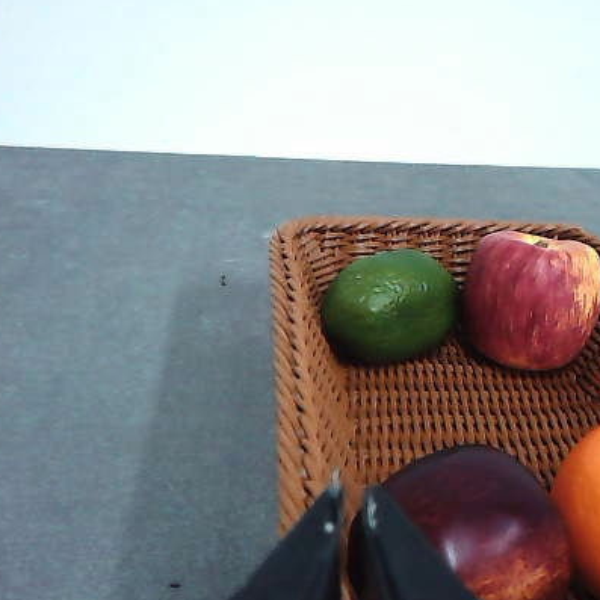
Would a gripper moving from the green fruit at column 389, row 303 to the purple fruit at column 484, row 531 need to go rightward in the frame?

Yes

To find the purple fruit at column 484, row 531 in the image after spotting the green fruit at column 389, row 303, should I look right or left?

Right

